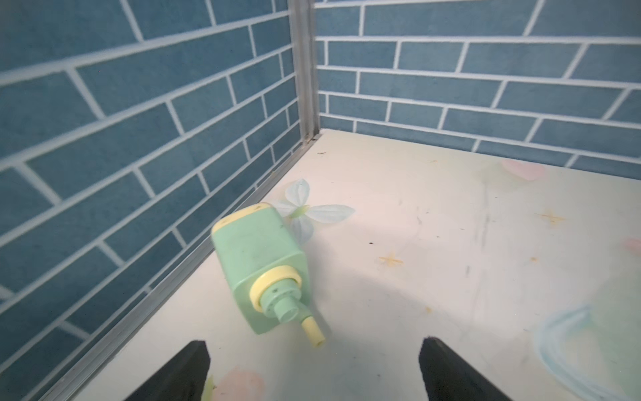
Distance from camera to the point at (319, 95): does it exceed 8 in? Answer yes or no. Yes.
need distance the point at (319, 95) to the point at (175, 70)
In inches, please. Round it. 12 in.
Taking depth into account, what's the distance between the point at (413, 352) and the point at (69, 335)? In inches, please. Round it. 12 in.
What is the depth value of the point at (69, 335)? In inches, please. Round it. 8 in.
